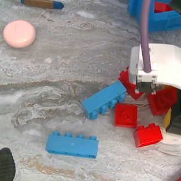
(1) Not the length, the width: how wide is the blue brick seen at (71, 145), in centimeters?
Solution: Around 2.3 centimeters.
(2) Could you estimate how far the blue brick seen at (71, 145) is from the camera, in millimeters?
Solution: Around 283 millimeters.
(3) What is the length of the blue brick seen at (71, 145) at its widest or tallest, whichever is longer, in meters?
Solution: Around 0.064 meters.
